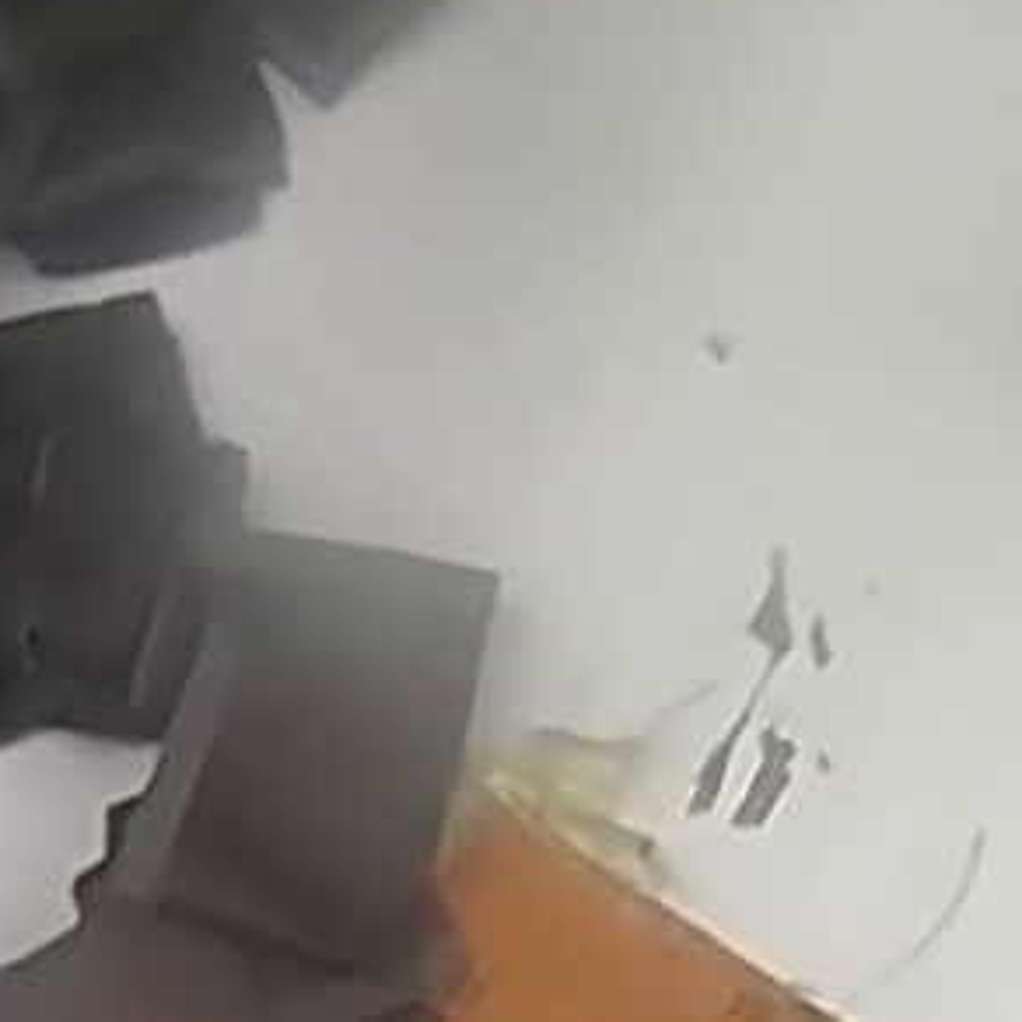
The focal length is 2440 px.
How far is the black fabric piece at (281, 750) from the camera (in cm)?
39.8
